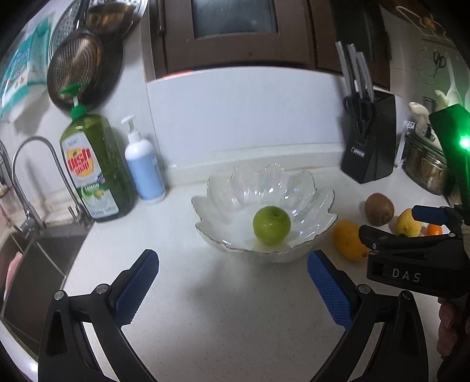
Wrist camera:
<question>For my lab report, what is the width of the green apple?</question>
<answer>1.9 in.</answer>
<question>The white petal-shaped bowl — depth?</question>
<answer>11.7 in.</answer>
